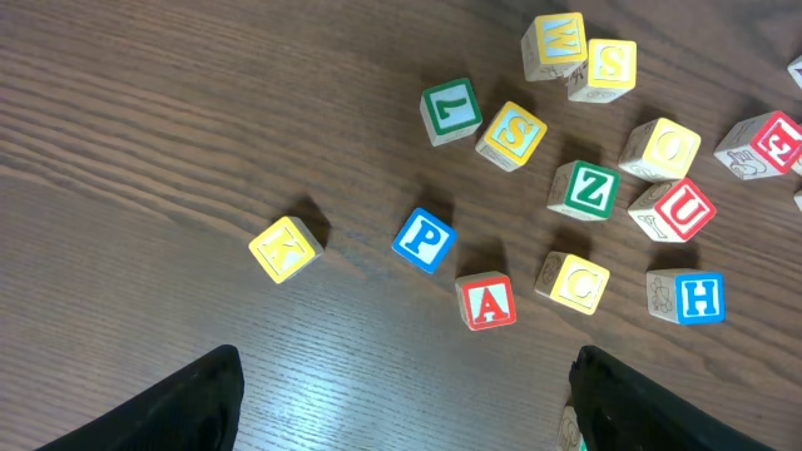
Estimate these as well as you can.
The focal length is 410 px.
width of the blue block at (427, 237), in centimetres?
3.0 cm

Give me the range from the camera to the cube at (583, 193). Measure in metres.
0.248 m

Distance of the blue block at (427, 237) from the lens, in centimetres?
24.5 cm

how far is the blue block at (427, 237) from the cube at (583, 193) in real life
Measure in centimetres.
9.9 cm

